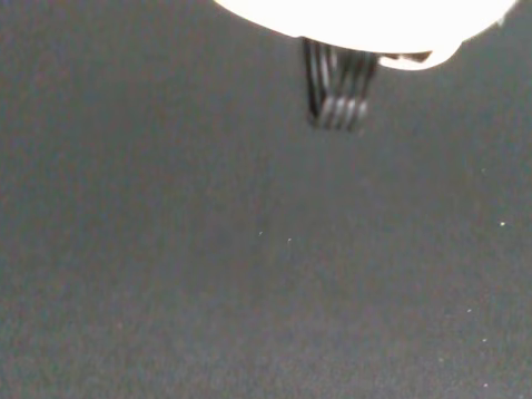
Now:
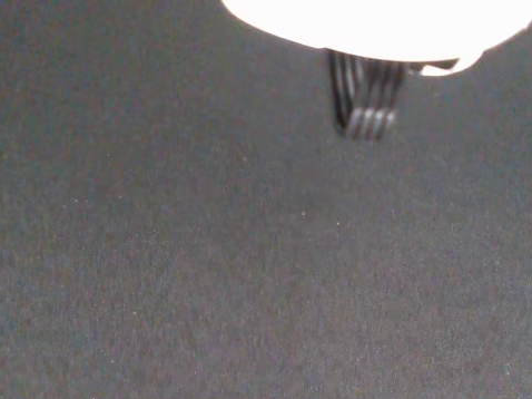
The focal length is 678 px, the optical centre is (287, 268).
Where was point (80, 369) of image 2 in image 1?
[73, 379]
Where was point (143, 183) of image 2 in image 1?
[125, 214]
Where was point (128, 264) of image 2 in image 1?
[114, 284]
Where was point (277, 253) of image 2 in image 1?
[241, 268]
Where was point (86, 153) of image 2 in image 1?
[77, 191]
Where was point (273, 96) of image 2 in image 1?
[231, 138]
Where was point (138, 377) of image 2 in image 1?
[124, 383]
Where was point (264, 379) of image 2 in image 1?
[234, 379]
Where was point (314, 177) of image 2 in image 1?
[268, 203]
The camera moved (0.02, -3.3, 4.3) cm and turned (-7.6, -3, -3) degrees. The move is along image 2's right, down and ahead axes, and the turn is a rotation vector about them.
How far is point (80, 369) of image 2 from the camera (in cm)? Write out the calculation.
Match in image 1: (73, 379)
Lens distortion: small
Corrected for the turn = (73, 379) rotated by (7.6, 3, 3) degrees = (111, 277)
Parallax in y = 277 - 369 = -92 px
Pixels from centre = 277 - 268 = 9 px
Depth = (focal length * move down - pixels from centre * move ahead) / parallax = (678 * (-3.3) - 9 * 4.3) / (-92) = (-2237.4 - 38.7) / (-92) = -2276.1 / (-92) = 24.7 cm
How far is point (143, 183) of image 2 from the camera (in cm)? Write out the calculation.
Match in image 1: (125, 214)
Lens distortion: small
Corrected for the turn = (125, 214) rotated by (7.6, 3, 3) degrees = (165, 115)
Parallax in y = 115 - 183 = -68 px
Pixels from centre = 115 - 268 = -153 px
Depth = (focal length * move down - pixels from centre * move ahead) / parallax = (678 * (-3.3) - (-153) * 4.3) / (-68) = (-2237.4 - (-657.9)) / (-68) = -1579.5 / (-68) = 23.2 cm
